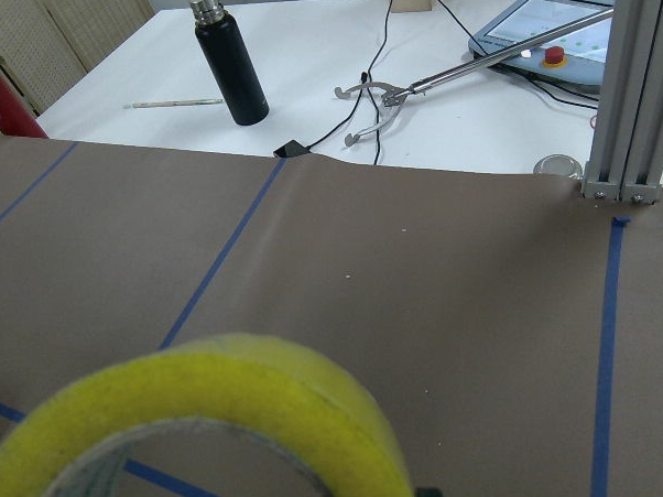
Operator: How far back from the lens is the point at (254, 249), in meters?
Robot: Looks like 0.580 m.
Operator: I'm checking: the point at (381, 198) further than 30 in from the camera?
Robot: Nope.
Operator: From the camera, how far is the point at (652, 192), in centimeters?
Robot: Estimated at 47.0 cm.
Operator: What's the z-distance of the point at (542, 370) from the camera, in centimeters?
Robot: Depth: 40.8 cm.
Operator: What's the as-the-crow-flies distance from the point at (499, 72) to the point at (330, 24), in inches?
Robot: That's roughly 17.5 in.
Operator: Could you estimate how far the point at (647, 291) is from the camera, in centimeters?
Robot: The point at (647, 291) sits about 42.9 cm away.
